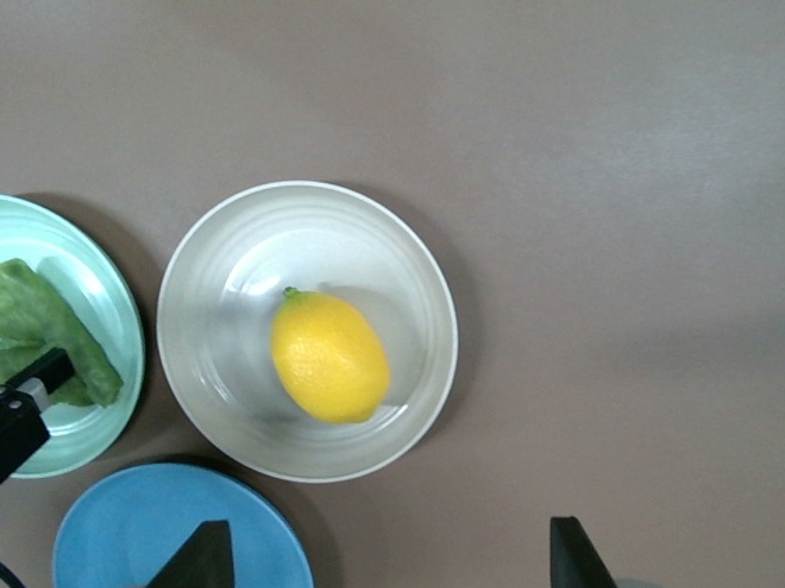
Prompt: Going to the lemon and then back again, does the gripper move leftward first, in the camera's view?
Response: yes

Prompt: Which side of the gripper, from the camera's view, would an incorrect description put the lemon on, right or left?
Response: right

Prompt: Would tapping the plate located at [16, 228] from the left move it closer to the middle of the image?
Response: yes

